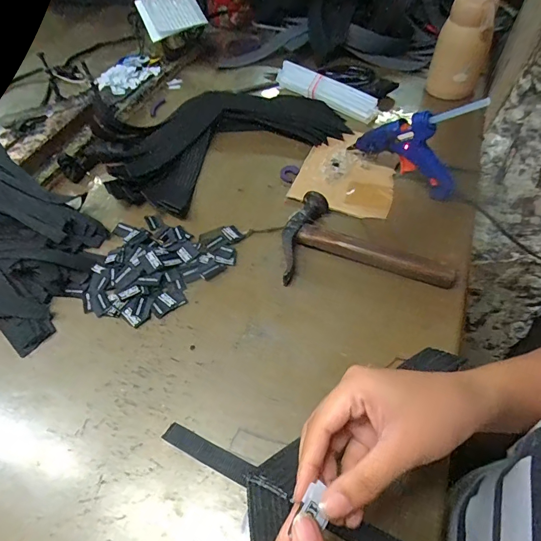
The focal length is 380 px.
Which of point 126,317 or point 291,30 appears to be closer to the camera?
point 126,317

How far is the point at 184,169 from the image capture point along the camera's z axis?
0.529m

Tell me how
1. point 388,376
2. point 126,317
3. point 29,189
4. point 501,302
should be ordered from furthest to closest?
point 501,302, point 29,189, point 126,317, point 388,376

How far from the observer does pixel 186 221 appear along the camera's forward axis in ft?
1.585

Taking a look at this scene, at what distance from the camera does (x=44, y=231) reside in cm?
44.9

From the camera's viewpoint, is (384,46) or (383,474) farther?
(384,46)

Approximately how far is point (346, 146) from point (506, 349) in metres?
0.550

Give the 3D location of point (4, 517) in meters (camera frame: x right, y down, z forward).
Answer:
(-0.205, 0.191, 0.293)

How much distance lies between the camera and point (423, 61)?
70.6 cm

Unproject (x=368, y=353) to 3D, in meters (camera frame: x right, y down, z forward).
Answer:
(0.094, 0.080, 0.367)

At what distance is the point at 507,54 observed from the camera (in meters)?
0.577

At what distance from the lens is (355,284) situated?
1.379 ft

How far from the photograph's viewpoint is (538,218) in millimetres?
523

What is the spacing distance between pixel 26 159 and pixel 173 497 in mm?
463

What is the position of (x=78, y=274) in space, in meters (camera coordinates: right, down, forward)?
(-0.213, 0.005, 0.420)

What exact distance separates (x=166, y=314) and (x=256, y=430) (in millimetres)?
151

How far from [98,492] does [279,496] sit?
0.143 m

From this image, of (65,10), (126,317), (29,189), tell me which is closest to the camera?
(126,317)

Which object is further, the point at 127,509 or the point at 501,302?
the point at 501,302

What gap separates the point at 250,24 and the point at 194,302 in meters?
0.672

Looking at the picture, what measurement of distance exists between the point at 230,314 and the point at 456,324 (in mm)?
227

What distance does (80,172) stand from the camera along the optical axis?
532 millimetres

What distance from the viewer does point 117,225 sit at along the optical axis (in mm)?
472
